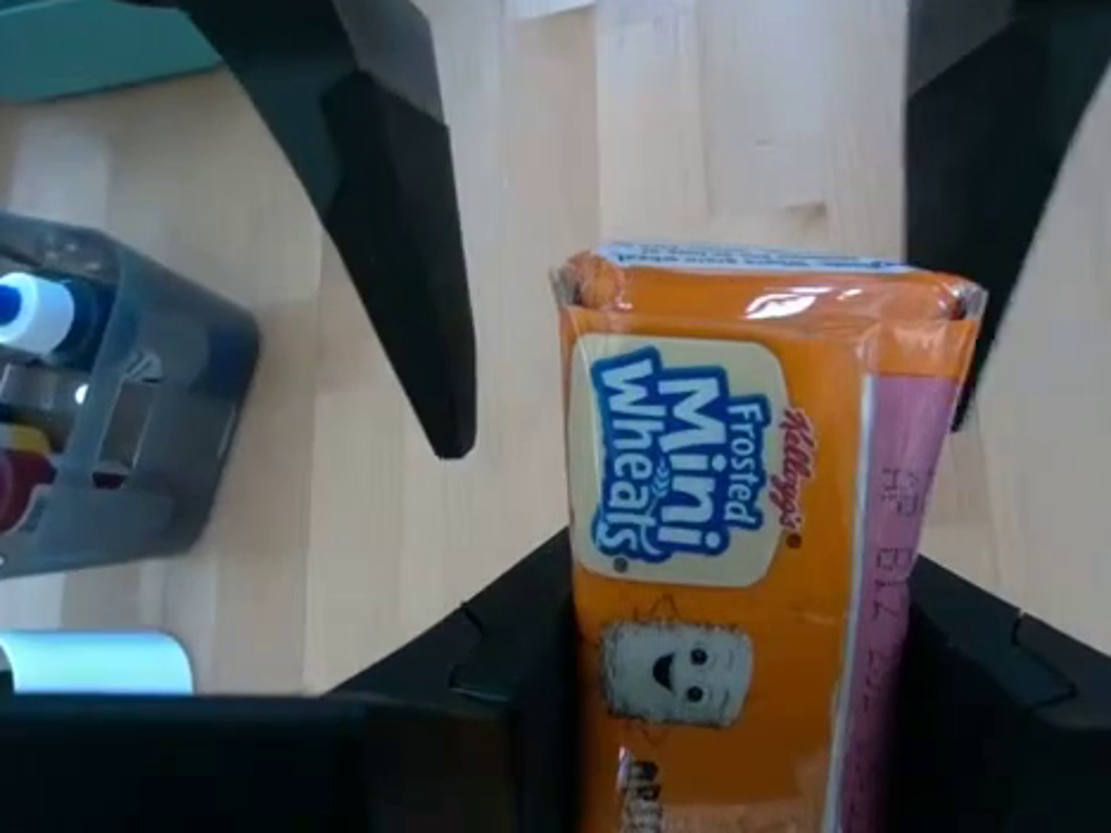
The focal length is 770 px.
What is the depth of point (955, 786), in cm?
6.8
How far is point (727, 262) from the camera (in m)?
0.074
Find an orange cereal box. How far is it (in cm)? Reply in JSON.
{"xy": [767, 361], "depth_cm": 7.1}
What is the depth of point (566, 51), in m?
0.353
